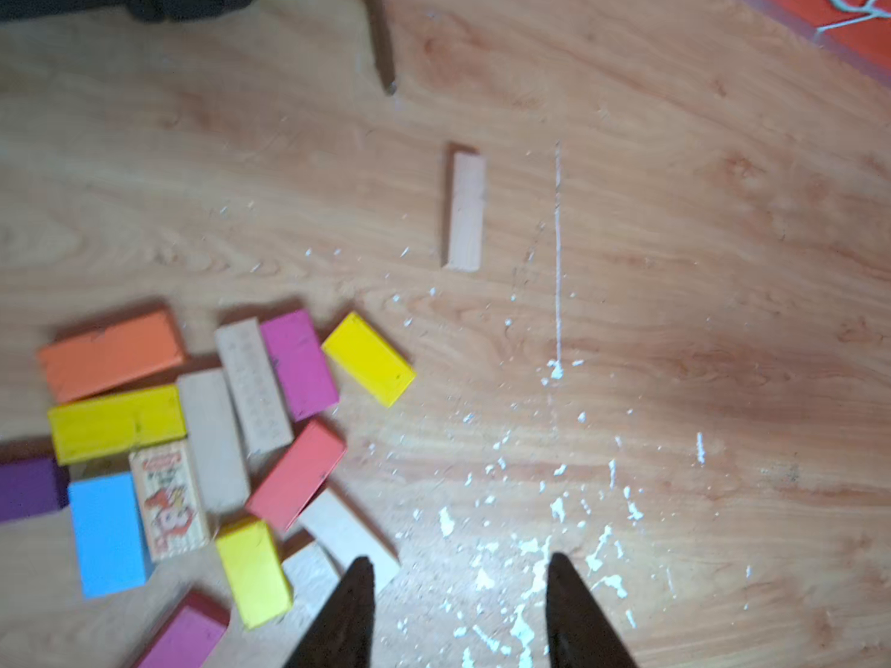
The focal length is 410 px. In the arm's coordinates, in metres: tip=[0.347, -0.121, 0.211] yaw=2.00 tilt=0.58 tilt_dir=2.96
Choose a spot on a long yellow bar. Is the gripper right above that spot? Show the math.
Long yellow bar: pixel (117, 422)
Spot straight below the gripper: (358, 423)
Gap right in the image ~ -0.132 m
Gap up in the image ~ 0.010 m
Image right, in the arm's axes = (cos(yaw), sin(yaw)) = (cos(2.00), sin(2.00)) = (-0.416, 0.909)
Image up, in the arm's axes = (-sin(yaw), cos(yaw)) = (-0.909, -0.416)
Move = gap right * image right + gap up * image up = -0.132 * (-0.416, 0.909) + 0.010 * (-0.909, -0.416) = (0.046, -0.124) m
Goal = tip + move = (0.347, -0.121) + (0.046, -0.124) = (0.393, -0.245) m
Length of the move = sqrt(0.046**2 + (-0.124)**2) = 0.132 m
Lined up (within 0.02 m)? 0.132 >= 0.02, so no
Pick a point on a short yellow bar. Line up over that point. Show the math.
Short yellow bar: pixel (370, 360)
Spot straight below the gripper: (358, 423)
Gap right in the image ~ 0.007 m
Gap up in the image ~ 0.041 m
Image right, in the arm's axes = (cos(yaw), sin(yaw)) = (cos(2.00), sin(2.00)) = (-0.416, 0.909)
Image up, in the arm's axes = (-sin(yaw), cos(yaw)) = (-0.909, -0.416)
Move = gap right * image right + gap up * image up = 0.007 * (-0.416, 0.909) + 0.041 * (-0.909, -0.416) = (-0.040, -0.011) m
Goal = tip + move = (0.347, -0.121) + (-0.040, -0.011) = (0.307, -0.132) m
Length of the move = sqrt((-0.040)**2 + (-0.011)**2) = 0.041 m
Lined up already (within 0.02 m)? 0.041 >= 0.02, so no
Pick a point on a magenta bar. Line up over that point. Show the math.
Magenta bar: pixel (299, 365)
Spot straight below the gripper: (358, 423)
Gap right in the image ~ -0.038 m
Gap up in the image ~ 0.038 m
Image right, in the arm's axes = (cos(yaw), sin(yaw)) = (cos(2.00), sin(2.00)) = (-0.416, 0.909)
Image up, in the arm's axes = (-sin(yaw), cos(yaw)) = (-0.909, -0.416)
Move = gap right * image right + gap up * image up = -0.038 * (-0.416, 0.909) + 0.038 * (-0.909, -0.416) = (-0.019, -0.050) m
Goal = tip + move = (0.347, -0.121) + (-0.019, -0.050) = (0.328, -0.171) m
Length of the move = sqrt((-0.019)**2 + (-0.050)**2) = 0.053 m
Lined up already (within 0.02 m)? 0.053 >= 0.02, so no
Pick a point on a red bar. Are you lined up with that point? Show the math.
Red bar: pixel (296, 475)
Spot straight below the gripper: (358, 423)
Gap right in the image ~ -0.039 m
Gap up in the image ~ -0.026 m
Image right, in the arm's axes = (cos(yaw), sin(yaw)) = (cos(2.00), sin(2.00)) = (-0.416, 0.909)
Image up, in the arm's axes = (-sin(yaw), cos(yaw)) = (-0.909, -0.416)
Move = gap right * image right + gap up * image up = -0.039 * (-0.416, 0.909) + (-0.026) * (-0.909, -0.416) = (0.040, -0.025) m
Goal = tip + move = (0.347, -0.121) + (0.040, -0.025) = (0.387, -0.146) m
Length of the move = sqrt(0.040**2 + (-0.025)**2) = 0.047 m
Lined up (within 0.02 m)? 0.047 >= 0.02, so no
